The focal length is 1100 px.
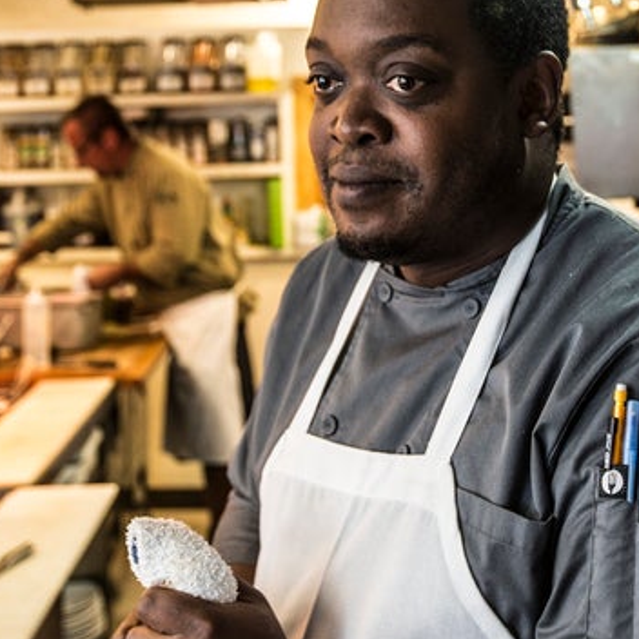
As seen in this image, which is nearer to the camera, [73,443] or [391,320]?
[391,320]

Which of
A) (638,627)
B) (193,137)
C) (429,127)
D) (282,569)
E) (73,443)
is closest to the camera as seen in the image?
(638,627)

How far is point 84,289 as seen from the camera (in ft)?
16.7

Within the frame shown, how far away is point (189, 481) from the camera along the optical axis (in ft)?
22.2

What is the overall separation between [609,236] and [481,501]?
335 millimetres

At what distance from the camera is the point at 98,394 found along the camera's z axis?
4.07m

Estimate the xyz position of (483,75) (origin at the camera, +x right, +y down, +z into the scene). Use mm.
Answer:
(184, -274, 1214)

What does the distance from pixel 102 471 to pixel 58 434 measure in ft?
3.20

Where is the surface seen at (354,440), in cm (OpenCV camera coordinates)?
(4, 15, 139)

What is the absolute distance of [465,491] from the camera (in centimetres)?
121

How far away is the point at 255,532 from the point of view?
5.38 ft

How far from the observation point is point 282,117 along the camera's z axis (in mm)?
6726

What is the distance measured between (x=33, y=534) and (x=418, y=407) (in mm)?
1560

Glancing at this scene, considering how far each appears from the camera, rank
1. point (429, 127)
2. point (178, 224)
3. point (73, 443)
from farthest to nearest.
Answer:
point (178, 224) → point (73, 443) → point (429, 127)

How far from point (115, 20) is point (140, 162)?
2.01 m

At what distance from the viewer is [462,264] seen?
1349 millimetres

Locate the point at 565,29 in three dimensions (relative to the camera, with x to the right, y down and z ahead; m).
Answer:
(0.31, -0.36, 1.34)

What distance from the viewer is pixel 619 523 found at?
104 cm

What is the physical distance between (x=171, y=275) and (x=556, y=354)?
441 centimetres

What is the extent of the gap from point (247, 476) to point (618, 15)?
2.61 m

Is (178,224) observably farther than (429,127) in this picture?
Yes

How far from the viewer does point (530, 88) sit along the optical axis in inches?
49.8

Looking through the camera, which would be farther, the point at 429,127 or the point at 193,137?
the point at 193,137
